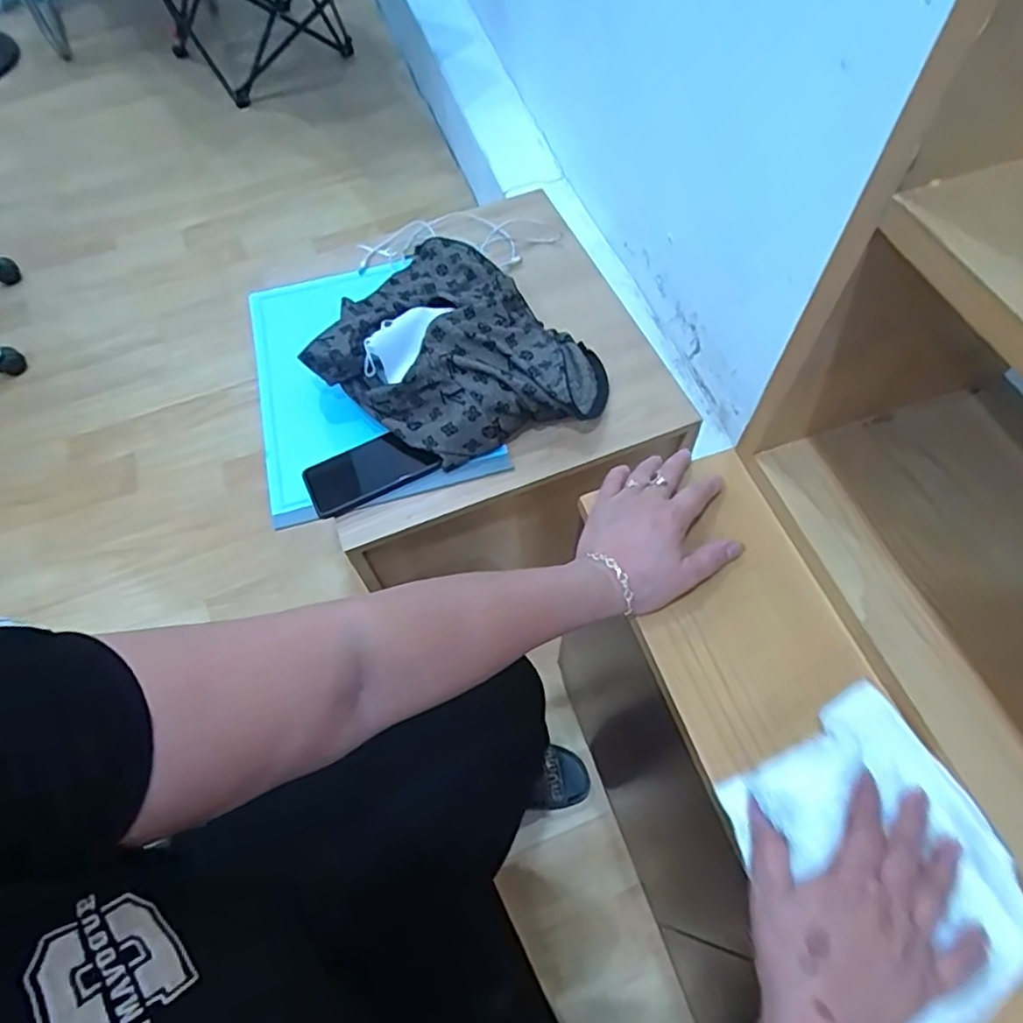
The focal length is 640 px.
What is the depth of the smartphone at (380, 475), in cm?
79.9
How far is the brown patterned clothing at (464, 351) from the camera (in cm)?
83.9
